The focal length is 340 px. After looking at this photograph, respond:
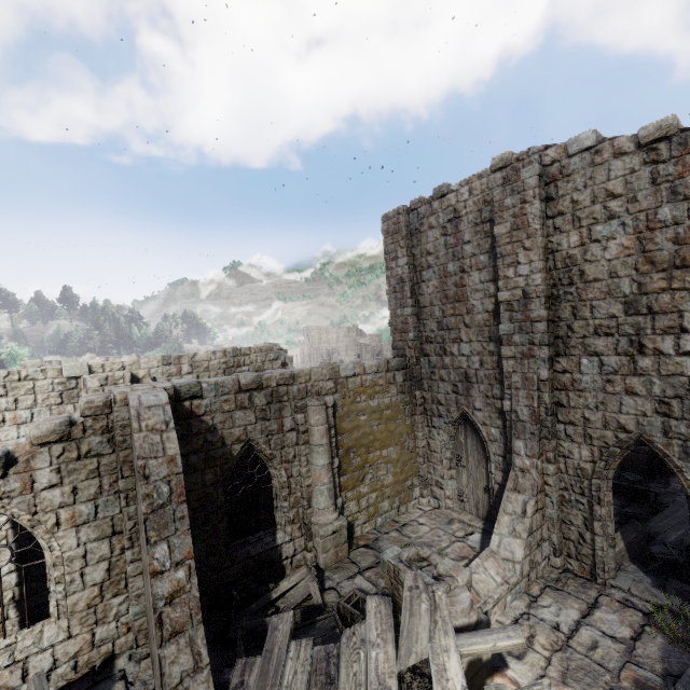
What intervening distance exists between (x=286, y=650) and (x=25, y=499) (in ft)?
19.9

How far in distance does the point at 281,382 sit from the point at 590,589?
9910mm

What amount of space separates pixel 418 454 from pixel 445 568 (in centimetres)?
649

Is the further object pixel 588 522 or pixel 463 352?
pixel 463 352

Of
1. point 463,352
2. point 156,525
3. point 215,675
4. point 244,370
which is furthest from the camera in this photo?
point 244,370

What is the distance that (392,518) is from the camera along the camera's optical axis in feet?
42.9

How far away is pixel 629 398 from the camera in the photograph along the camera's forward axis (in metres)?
8.40

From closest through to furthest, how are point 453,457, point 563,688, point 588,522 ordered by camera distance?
point 563,688, point 588,522, point 453,457

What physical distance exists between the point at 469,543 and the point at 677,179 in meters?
11.2

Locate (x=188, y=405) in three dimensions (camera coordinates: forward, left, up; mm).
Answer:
(9008, 4096, -1590)

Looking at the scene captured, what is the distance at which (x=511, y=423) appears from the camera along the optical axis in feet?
34.5

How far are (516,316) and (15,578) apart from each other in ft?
53.2

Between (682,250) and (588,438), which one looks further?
(588,438)

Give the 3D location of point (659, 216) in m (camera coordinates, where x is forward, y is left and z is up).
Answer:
(7.73, -7.05, 2.89)

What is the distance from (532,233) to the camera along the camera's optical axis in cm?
957

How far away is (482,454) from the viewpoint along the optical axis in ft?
39.9

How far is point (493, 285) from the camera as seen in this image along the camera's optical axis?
36.2 feet

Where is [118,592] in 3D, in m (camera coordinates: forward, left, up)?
(8.02, 5.28, -5.75)

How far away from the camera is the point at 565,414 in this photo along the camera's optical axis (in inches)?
377

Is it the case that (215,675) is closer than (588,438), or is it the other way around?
(215,675)

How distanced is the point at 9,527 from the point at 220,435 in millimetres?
6654

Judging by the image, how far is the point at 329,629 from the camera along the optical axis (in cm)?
787

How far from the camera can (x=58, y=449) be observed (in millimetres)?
7465
